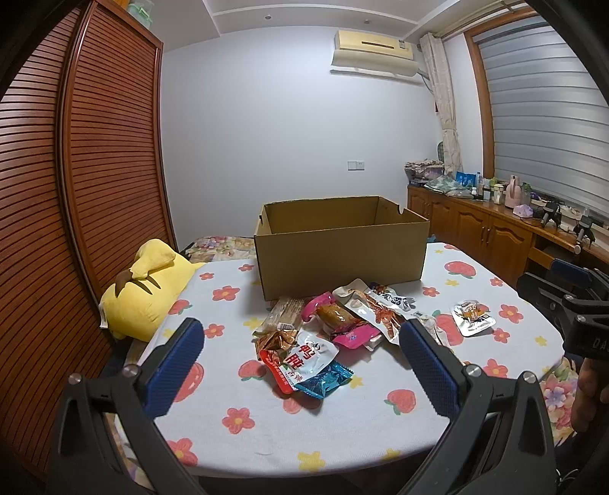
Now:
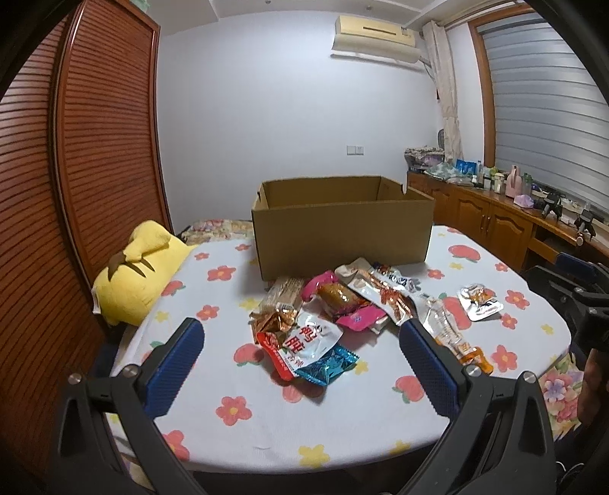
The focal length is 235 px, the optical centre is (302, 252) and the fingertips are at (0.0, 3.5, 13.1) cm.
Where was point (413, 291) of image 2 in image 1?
[407, 310]
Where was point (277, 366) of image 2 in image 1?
[278, 380]
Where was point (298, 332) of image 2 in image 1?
[297, 350]
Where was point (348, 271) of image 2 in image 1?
[346, 292]
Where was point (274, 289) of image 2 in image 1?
[276, 309]
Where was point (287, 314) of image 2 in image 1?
[288, 333]
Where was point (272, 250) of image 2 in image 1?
[274, 273]
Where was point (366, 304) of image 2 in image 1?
[361, 323]
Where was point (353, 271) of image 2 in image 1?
[350, 292]
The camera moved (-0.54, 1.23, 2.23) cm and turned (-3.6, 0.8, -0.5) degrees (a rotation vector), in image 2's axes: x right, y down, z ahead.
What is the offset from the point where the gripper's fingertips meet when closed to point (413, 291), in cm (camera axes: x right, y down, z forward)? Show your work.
Same point in image 1: (407, 310)
Lens distortion: too large to triangulate
Depth by eye ≈ 31.8 cm
Right of the camera ≈ 16.4 cm
Down from the camera ≈ 5.8 cm
Offset = (right, down, depth) - fingertips = (16.4, 5.8, 31.8) - (0.0, 3.5, 13.1) = (16.4, 2.3, 18.7) cm
Between the fingers? no
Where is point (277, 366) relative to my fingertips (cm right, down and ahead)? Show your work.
Same point in image 1: (278, 380)
Lens distortion: too large to triangulate
Depth by eye ≈ 21.6 cm
Right of the camera ≈ -2.5 cm
Down from the camera ≈ 11.4 cm
Offset = (right, down, depth) - fingertips = (-2.5, 11.4, 21.6) - (0.0, 3.5, 13.1) = (-2.5, 7.9, 8.5) cm
Between the fingers? no
